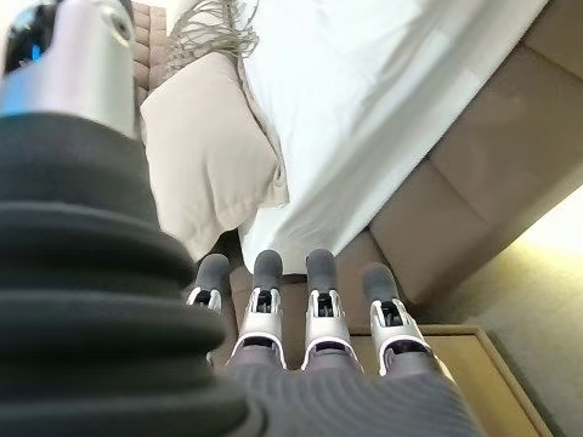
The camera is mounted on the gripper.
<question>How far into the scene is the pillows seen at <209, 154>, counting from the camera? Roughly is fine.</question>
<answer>81 centimetres</answer>
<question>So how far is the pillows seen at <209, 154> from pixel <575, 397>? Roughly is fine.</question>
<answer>75 centimetres</answer>
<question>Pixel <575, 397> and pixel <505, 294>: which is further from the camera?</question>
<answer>Pixel <505, 294></answer>
